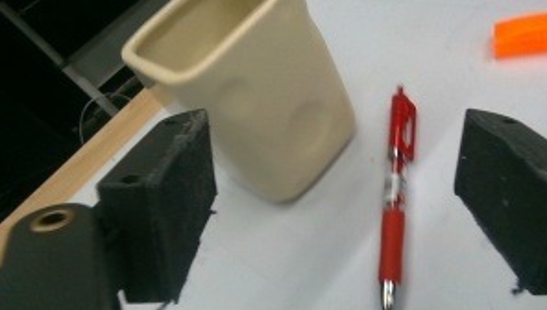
Measure how far the surface at (102,139) and the surface at (250,28) are from each other. Give it in cm.
Close to 31.6 centimetres.
Measure how far the surface at (448,89) and the surface at (228,28) are from each other. Give it in cm.
Close to 14.3 centimetres.
Measure how far the surface at (4,181) and the surface at (97,93) are from each other. Give it in cm.
Close to 54.2 centimetres.
Depth to the surface at (97,93), please. Give it in cm.
That's 158.3 centimetres.
Seen from the camera, which is farther off, the surface at (250,28) or the surface at (448,89)?
My answer is the surface at (448,89).
Depth difference? the surface at (102,139) vs. the surface at (228,28). Give it in cm.
Around 19.0 centimetres deeper.
